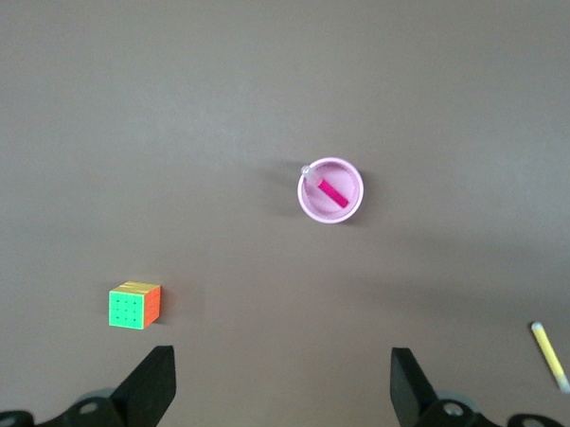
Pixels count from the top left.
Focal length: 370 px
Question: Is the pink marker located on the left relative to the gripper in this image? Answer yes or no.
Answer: No.

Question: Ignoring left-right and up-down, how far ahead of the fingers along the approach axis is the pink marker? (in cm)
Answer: 33.8

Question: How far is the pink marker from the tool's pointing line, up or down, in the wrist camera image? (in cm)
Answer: up 10.9

